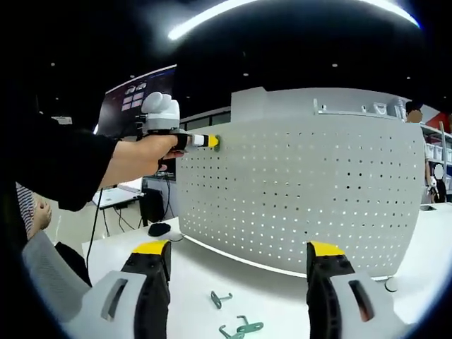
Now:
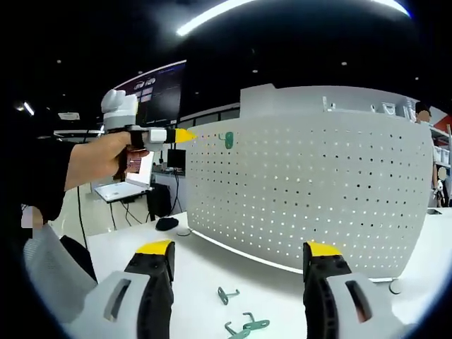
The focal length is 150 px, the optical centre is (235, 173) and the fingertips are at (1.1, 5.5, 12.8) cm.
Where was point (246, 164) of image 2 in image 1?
[235, 168]
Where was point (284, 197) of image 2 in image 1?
[274, 200]
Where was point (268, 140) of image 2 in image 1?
[257, 144]
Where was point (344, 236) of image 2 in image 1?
[335, 237]
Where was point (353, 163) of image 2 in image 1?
[342, 165]
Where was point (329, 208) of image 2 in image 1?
[319, 210]
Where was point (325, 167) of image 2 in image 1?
[313, 170]
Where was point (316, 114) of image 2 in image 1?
[306, 117]
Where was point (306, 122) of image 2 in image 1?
[294, 125]
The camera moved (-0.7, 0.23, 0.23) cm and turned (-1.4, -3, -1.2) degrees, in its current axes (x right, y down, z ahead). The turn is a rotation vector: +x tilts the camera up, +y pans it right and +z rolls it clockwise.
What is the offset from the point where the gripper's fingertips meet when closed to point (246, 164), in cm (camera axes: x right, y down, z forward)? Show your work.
Same point in image 1: (235, 168)
Lens distortion: small
Corrected for the turn = (235, 168) rotated by (1.4, 3, 1.2) degrees = (243, 164)
Shift in x = 243 − 246 = -3 px, too small to triangulate
Depth by eye ≈ 35.8 cm
Right of the camera ≈ 2.8 cm
Down from the camera ≈ -2.2 cm
Offset = (right, down, depth) − fingertips = (2.8, -2.2, 35.8) − (1.1, 5.5, 12.8) = (1.7, -7.7, 23.0) cm
Would closing now pinch that exact spot? no
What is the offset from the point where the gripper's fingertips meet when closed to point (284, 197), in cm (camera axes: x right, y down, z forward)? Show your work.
Same point in image 1: (274, 200)
Lens distortion: small
Corrected for the turn = (274, 200) rotated by (1.4, 3, 1.2) degrees = (282, 198)
Shift in x = 282 − 284 = -2 px, too small to triangulate
Depth by eye ≈ 30.6 cm
Right of the camera ≈ 10.7 cm
Down from the camera ≈ 5.2 cm
Offset = (right, down, depth) − fingertips = (10.7, 5.2, 30.6) − (1.1, 5.5, 12.8) = (9.6, -0.3, 17.8) cm
Would closing now pinch that exact spot? no
